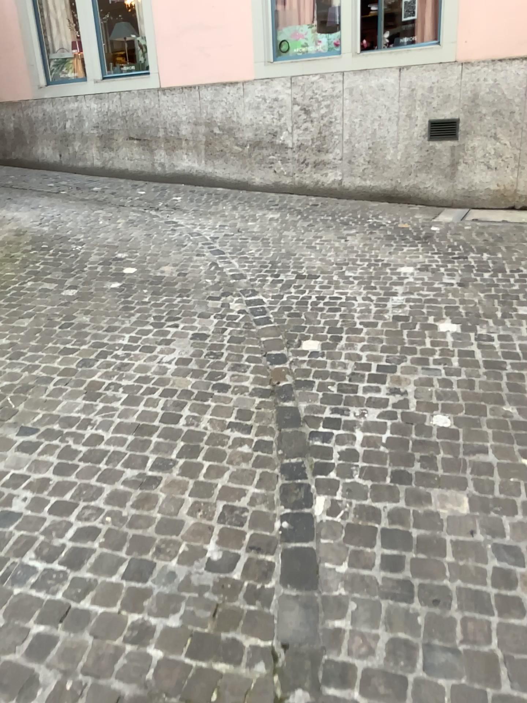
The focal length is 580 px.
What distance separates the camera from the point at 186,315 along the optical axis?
11.9ft

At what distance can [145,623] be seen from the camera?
167 cm

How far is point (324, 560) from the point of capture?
6.08 ft

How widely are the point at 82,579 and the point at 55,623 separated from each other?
156mm

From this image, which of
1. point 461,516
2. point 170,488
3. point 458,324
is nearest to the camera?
point 461,516

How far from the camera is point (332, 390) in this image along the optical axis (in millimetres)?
2775

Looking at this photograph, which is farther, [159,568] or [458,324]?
[458,324]

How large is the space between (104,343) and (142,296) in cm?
70

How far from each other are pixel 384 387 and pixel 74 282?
249cm

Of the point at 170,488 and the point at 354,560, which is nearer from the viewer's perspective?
the point at 354,560

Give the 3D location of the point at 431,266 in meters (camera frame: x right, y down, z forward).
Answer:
(1.23, -0.56, 4.24)

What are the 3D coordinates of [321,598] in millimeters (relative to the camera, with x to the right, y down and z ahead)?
(175, 757, 1725)

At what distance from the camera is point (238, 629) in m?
1.64

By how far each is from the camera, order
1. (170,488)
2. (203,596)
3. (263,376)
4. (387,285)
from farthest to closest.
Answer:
(387,285)
(263,376)
(170,488)
(203,596)

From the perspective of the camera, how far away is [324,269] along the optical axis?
432cm

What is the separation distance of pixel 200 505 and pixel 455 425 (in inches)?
44.4

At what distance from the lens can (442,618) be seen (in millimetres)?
1636

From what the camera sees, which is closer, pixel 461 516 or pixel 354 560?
pixel 354 560

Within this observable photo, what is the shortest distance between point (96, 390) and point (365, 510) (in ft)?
4.81

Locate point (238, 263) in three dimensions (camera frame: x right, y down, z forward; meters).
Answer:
(-0.18, -0.62, 4.48)

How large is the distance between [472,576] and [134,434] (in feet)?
4.72

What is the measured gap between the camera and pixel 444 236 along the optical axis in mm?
4906

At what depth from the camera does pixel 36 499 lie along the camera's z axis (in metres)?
2.14
